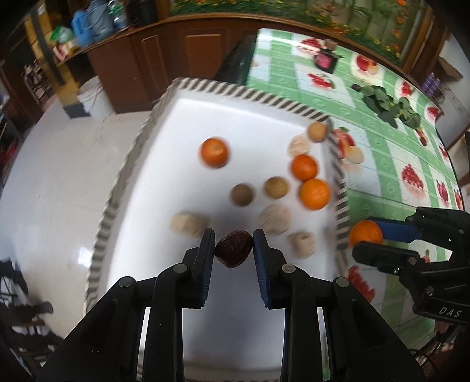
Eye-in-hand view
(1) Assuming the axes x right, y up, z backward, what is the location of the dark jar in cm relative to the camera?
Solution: (23.2, 33.0, -31.4)
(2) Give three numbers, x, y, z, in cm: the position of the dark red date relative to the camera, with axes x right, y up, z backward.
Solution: (0.1, -3.7, -11.4)
